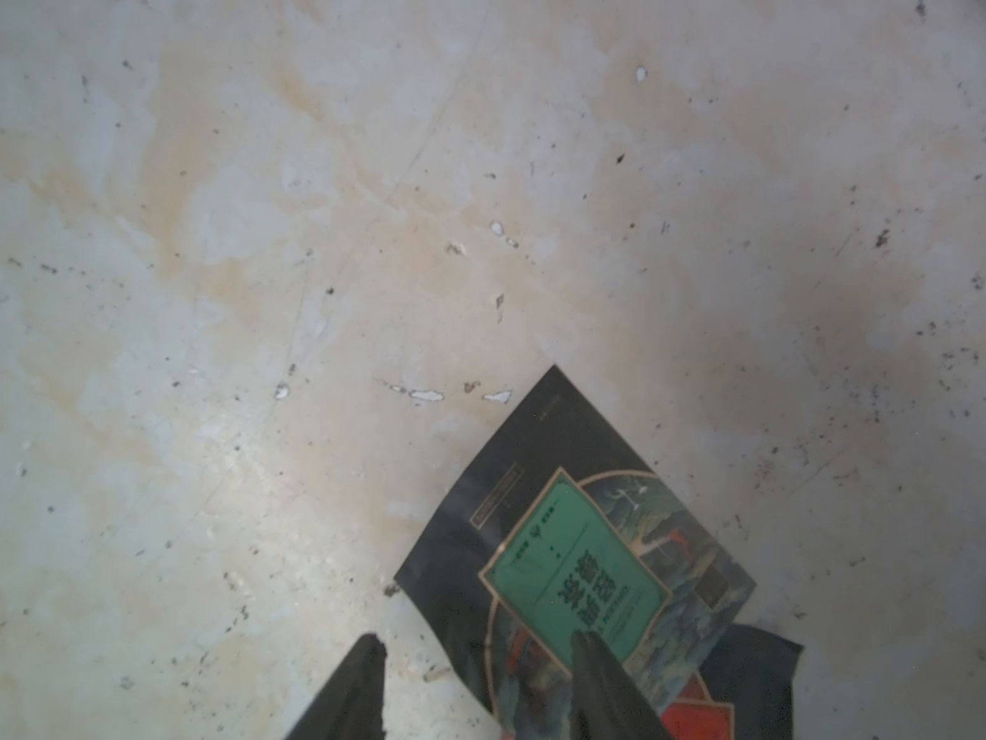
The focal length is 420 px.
### How much jaw opening does the green label require?
1.8 inches

